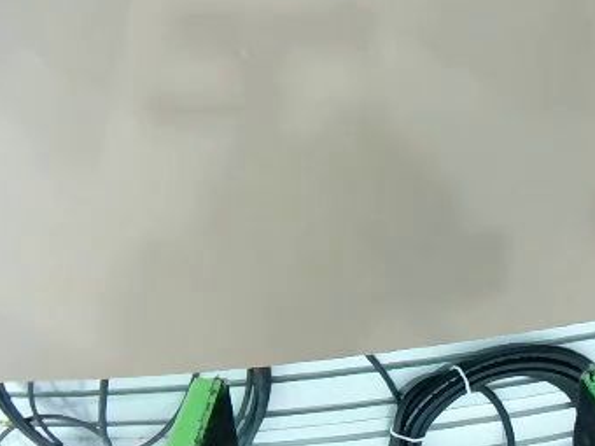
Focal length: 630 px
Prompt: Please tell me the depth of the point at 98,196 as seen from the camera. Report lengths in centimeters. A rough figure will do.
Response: Maybe 27cm.

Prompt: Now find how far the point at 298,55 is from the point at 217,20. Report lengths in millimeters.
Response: About 36mm.

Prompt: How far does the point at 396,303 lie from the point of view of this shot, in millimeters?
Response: It's 275mm away.

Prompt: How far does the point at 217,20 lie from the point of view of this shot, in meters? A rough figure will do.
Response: 0.25m from the camera.

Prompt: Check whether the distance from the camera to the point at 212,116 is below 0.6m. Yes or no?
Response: Yes.

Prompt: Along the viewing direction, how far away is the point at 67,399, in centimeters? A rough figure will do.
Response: Its depth is about 46cm.

